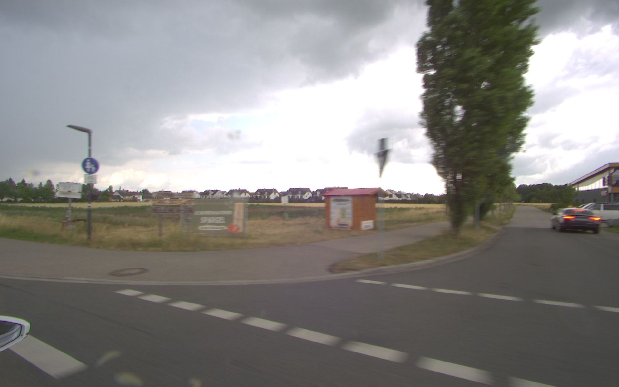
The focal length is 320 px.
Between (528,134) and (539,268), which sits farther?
(528,134)

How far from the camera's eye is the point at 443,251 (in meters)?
10.6

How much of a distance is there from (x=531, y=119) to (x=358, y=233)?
12.0 meters

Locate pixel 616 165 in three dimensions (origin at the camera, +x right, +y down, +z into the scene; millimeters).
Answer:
(50142, -5281, 51762)

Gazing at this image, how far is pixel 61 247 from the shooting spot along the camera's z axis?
10.7 m

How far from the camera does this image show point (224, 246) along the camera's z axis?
1078cm

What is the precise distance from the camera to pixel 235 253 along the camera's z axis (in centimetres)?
943

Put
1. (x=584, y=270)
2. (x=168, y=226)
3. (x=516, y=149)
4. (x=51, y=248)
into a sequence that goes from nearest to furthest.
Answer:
1. (x=584, y=270)
2. (x=51, y=248)
3. (x=516, y=149)
4. (x=168, y=226)

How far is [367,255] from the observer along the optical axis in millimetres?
9089

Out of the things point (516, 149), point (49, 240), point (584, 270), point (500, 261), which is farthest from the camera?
point (516, 149)

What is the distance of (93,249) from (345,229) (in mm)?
11797

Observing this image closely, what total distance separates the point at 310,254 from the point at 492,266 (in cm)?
492

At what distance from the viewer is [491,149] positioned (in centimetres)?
1219

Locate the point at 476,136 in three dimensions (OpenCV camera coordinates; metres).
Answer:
(6.60, -2.40, 12.58)

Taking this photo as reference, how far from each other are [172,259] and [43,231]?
10209 millimetres

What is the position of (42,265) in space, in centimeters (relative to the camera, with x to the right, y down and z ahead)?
(-665, 157, 787)

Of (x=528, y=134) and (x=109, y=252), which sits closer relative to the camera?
(x=109, y=252)

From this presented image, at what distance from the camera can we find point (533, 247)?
12014 mm

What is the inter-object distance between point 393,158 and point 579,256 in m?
6.86

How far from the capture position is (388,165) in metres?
8.62

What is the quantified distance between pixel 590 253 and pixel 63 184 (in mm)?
22388

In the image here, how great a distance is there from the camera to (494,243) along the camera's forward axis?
13162mm
